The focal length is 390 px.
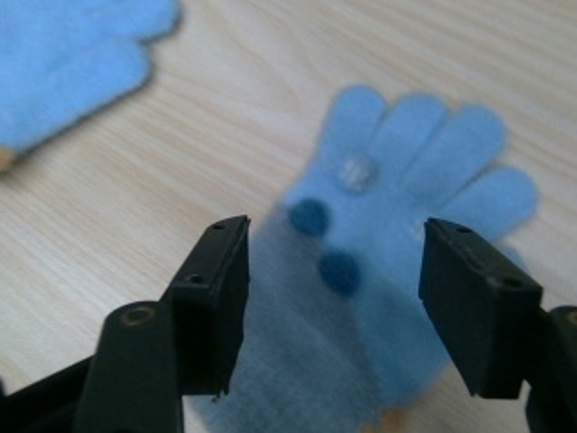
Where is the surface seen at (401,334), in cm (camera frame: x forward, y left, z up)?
(11.6, -3.4, -3.5)

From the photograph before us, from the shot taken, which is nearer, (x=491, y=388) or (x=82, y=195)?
(x=491, y=388)

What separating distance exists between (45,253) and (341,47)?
134mm

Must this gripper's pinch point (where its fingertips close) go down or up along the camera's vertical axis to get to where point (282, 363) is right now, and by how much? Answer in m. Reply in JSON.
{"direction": "down", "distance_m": 0.036}

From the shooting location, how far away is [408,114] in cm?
13.4

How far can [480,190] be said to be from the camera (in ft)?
0.409

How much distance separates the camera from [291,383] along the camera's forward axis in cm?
11.2

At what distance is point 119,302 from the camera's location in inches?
5.39

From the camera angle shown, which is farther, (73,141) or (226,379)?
(73,141)

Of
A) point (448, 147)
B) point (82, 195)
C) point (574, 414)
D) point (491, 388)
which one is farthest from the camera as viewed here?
point (82, 195)

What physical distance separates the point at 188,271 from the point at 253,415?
60 mm

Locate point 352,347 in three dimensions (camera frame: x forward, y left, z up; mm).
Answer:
(115, -19, -38)

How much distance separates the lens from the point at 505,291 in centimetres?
6.5

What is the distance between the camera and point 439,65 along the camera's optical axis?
0.471 feet

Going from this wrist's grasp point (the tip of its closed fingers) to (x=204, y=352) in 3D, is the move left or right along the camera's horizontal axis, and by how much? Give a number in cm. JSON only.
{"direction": "left", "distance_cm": 2.6}

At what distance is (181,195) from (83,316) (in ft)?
0.176

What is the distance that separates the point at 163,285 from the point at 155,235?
18mm

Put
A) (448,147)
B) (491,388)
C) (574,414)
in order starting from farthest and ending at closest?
(448,147) > (491,388) > (574,414)

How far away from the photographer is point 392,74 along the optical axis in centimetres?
14.5

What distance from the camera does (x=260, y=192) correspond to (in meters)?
0.140

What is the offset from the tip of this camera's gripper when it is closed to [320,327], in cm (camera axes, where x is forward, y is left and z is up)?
(0.3, 0.2, -2.6)

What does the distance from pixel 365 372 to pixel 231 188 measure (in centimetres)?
7.5

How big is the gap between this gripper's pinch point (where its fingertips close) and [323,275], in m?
0.012

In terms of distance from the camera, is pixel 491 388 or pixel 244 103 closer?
pixel 491 388

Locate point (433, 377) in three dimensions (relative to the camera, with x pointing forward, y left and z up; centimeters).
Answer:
(12.1, -4.5, -5.0)

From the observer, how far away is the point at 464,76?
142 mm
